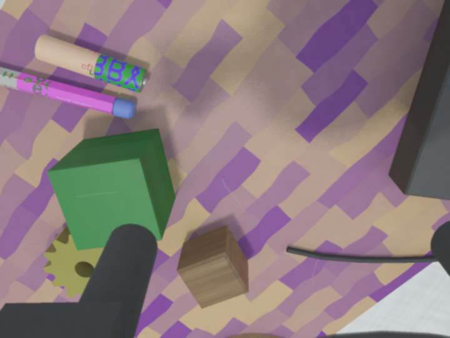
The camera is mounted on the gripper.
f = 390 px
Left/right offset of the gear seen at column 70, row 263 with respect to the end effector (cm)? Left: 9.9 cm
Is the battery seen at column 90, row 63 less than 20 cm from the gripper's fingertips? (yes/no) Yes
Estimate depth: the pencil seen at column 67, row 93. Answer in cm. Around 16.5 cm
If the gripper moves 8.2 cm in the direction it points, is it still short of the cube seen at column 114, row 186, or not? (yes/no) No
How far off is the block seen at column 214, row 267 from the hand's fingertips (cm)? Around 7.5 cm
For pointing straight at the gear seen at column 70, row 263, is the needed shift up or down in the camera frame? Down
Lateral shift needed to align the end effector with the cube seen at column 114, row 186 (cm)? Left: 6.3 cm
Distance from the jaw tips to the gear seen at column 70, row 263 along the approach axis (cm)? Around 6.4 cm
